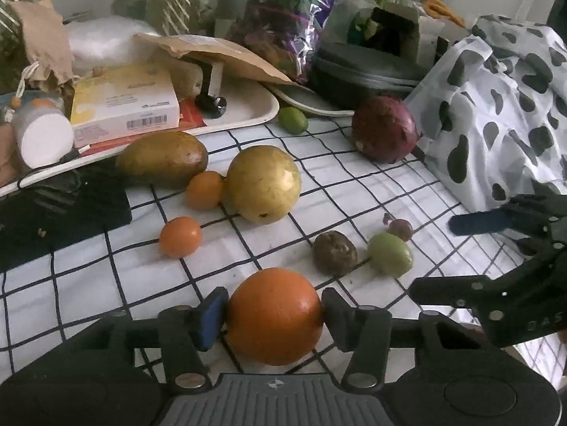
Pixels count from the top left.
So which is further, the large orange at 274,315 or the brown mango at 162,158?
The brown mango is deeper.
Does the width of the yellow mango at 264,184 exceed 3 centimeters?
yes
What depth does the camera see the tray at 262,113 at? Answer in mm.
309 millimeters, roughly.
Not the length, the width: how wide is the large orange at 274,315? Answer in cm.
roughly 4.5 centimeters
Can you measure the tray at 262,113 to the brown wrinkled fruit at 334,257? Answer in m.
About 0.193 meters apart.
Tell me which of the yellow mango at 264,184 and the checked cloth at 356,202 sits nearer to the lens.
The yellow mango sits closer.
